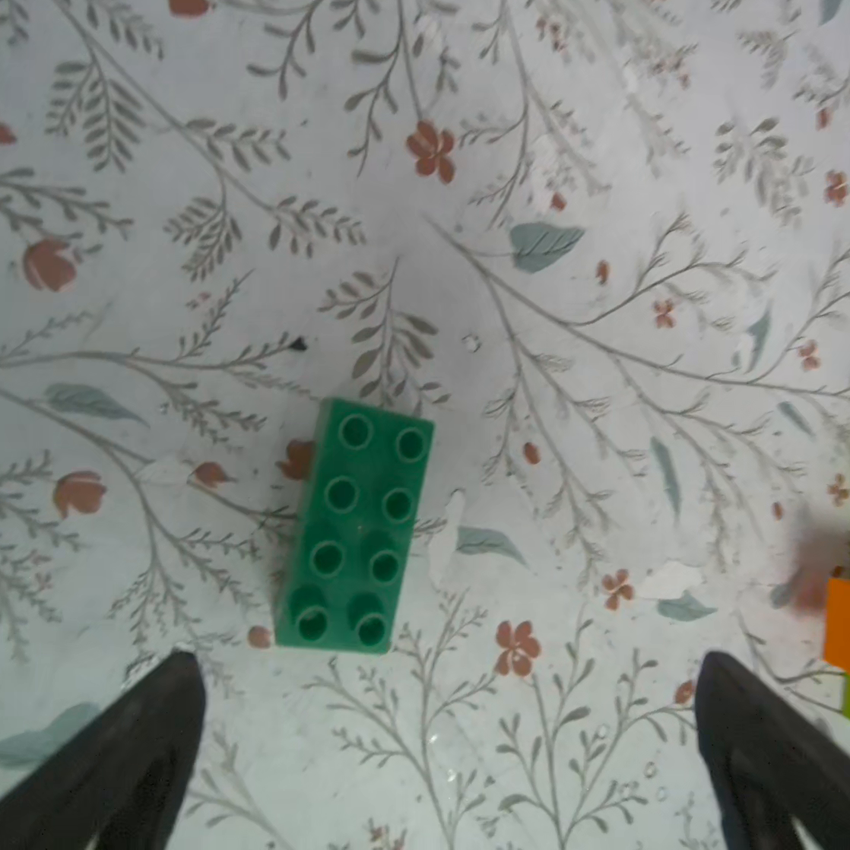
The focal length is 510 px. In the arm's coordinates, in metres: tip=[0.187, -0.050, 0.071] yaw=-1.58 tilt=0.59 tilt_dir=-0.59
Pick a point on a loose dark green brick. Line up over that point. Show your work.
Loose dark green brick: at (356, 527)
Going straight down, the gripper lands at: (397, 589)
Gap right in the image ≈ -0.011 m
Gap up in the image ≈ 0.017 m
Image right, in the arm's axes = (cos(yaw), sin(yaw)) = (cos(-1.58), sin(-1.58)) = (-0.009, -1.000)
Image up, in the arm's axes = (-sin(yaw), cos(yaw)) = (1.000, -0.009)
Move = gap right × image right + gap up × image up = -0.011 × (-0.009, -1.000) + 0.017 × (1.000, -0.009) = (0.017, 0.011) m
New position = tip + move = (0.187, -0.050) + (0.017, 0.011) = (0.204, -0.039) m
Distance to move = √(0.017² + 0.011²) = 0.02025 m
Lined up already (within 0.02 m)? 0.02025 ≥ 0.02, so no
